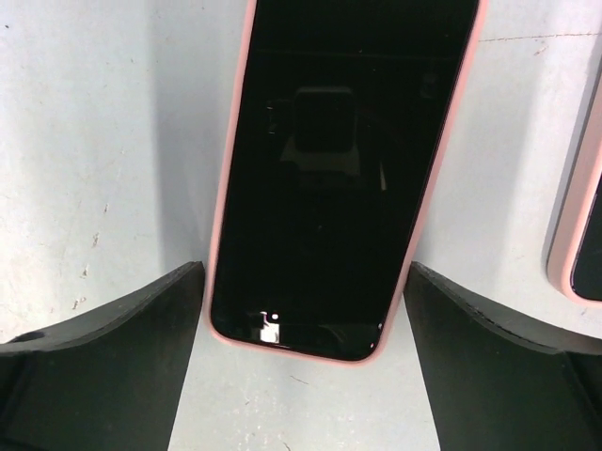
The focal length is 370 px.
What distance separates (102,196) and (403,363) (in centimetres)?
14.7

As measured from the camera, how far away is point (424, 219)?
0.136m

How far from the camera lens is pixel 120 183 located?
0.144 metres

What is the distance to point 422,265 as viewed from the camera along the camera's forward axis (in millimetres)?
139

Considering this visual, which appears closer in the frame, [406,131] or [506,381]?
[506,381]

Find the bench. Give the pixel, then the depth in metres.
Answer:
(94,141), 0.139 metres

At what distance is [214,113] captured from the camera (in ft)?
0.449

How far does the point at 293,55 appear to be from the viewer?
0.120 meters

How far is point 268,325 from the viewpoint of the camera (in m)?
0.147

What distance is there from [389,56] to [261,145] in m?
0.051

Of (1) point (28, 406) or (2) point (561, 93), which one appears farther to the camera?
(2) point (561, 93)

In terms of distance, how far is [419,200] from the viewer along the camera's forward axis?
0.431 feet

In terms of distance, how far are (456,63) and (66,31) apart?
0.446 ft

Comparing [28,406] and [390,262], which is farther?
[390,262]

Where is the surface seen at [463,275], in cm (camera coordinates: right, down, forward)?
(6.7, 2.0, 15.5)

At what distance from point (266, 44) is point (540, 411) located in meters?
0.122

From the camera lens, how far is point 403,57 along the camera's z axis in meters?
0.119

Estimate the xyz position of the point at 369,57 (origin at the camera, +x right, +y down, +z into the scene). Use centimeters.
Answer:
(2.1, -5.6, 11.9)
